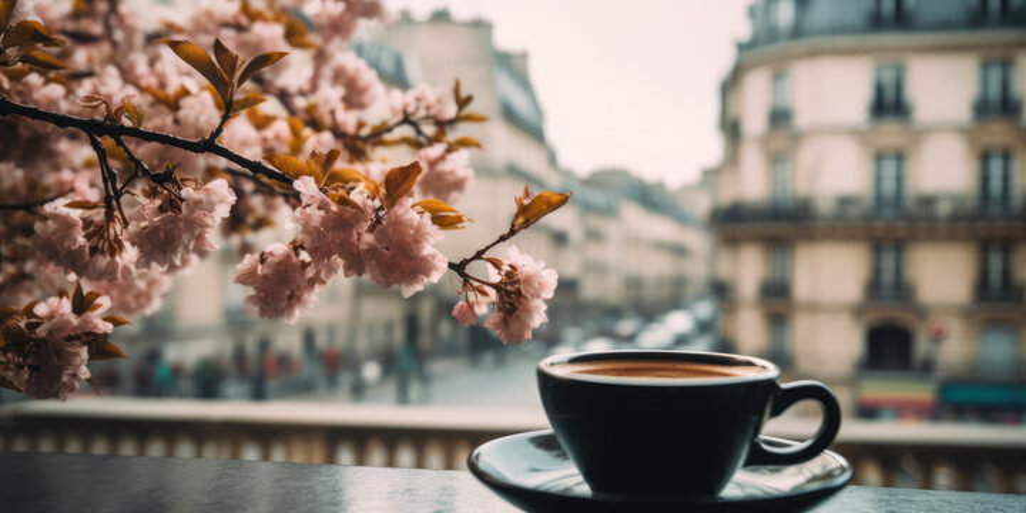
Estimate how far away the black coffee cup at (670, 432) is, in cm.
85.4
